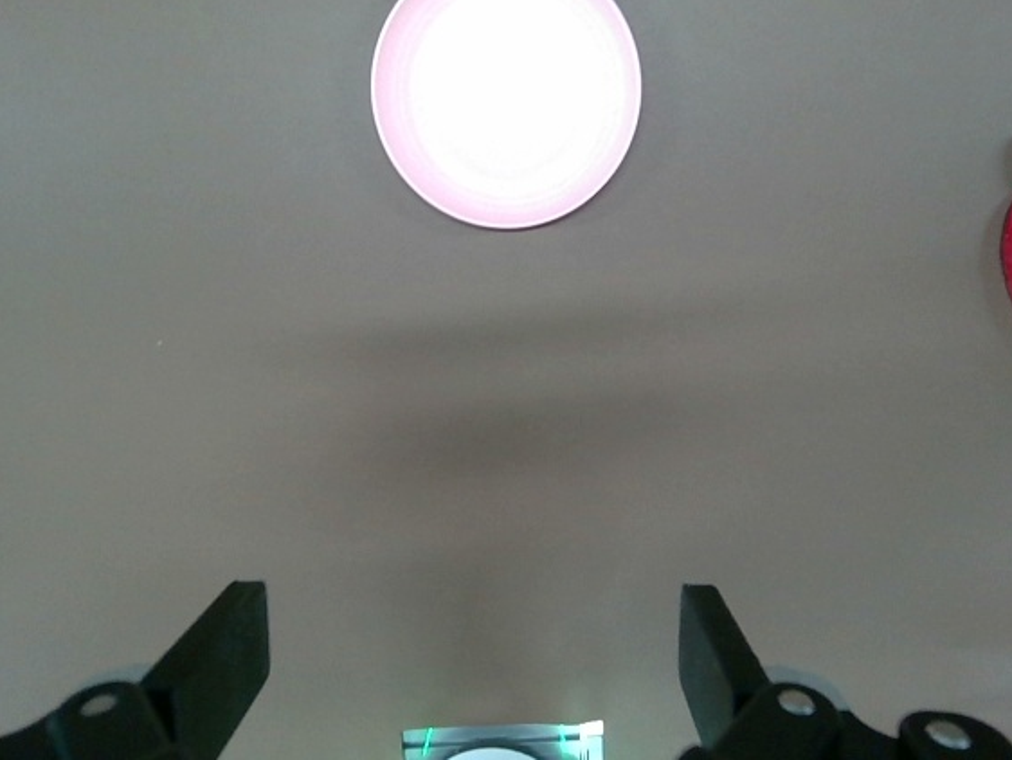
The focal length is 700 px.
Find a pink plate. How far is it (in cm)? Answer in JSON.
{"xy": [505, 71], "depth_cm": 52.0}
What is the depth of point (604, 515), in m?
0.611
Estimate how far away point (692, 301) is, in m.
0.567
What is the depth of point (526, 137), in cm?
53.1
